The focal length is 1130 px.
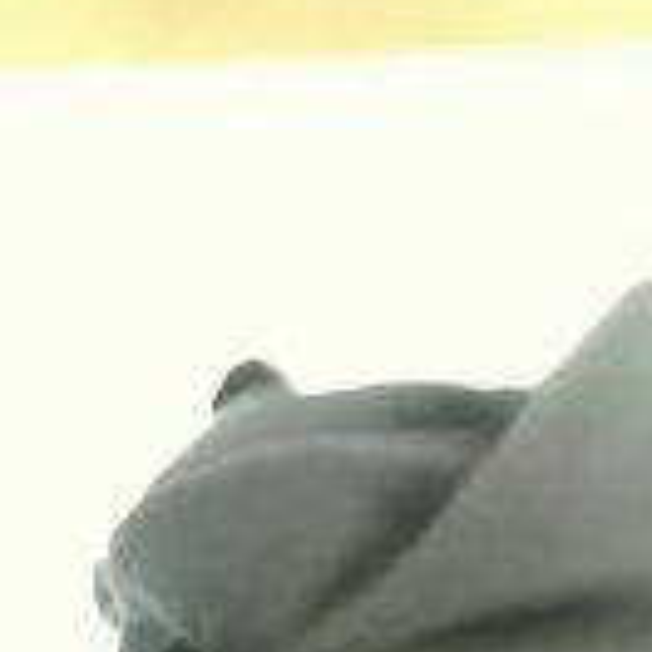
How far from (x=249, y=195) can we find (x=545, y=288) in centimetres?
14.5

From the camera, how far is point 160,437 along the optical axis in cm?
50.8

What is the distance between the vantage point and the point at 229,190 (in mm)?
548

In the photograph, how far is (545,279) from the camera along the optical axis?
51.9cm

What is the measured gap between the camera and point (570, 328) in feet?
1.67

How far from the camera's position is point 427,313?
0.52m

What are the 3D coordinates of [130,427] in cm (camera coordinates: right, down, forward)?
(-8.9, 4.6, 51.0)

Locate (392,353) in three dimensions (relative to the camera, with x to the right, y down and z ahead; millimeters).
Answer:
(30, 12, 512)

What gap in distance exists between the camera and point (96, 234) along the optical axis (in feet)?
1.79

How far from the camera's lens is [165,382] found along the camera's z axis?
0.52m

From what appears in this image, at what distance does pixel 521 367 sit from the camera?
0.50m

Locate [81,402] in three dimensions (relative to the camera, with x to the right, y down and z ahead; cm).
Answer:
(-11.3, 3.5, 51.7)

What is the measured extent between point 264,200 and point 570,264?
144 millimetres

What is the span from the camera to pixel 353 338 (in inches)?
20.31
